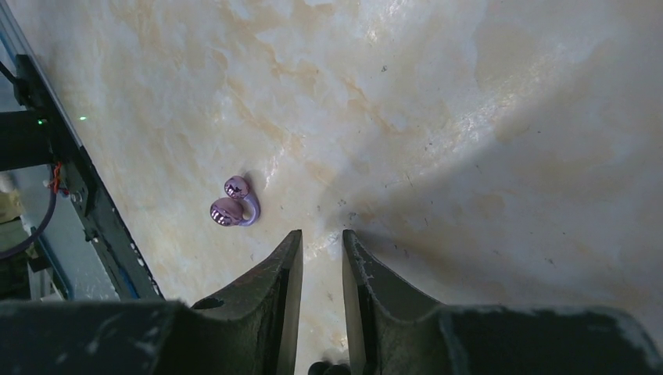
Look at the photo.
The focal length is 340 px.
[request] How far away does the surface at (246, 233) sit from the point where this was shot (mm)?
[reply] 205 millimeters
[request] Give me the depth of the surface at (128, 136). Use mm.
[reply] 277 millimeters
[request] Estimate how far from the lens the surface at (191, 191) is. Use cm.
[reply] 23.4 centimeters
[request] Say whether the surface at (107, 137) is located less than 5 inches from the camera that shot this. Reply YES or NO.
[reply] NO
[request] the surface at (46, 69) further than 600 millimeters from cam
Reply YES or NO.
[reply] NO
